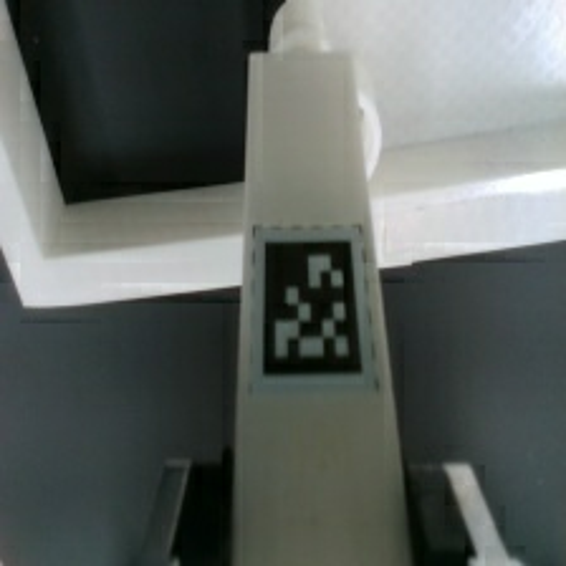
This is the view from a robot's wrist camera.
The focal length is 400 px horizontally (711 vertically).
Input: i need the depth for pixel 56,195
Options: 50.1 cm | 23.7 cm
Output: 23.7 cm
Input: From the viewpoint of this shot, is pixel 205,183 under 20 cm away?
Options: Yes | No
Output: No
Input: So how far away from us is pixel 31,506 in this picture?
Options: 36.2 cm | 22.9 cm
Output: 36.2 cm
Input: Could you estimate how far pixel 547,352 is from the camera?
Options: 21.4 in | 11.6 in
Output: 11.6 in
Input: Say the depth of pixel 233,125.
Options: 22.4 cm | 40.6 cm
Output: 22.4 cm
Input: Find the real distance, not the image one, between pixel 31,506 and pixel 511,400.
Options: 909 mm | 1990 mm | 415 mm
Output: 415 mm
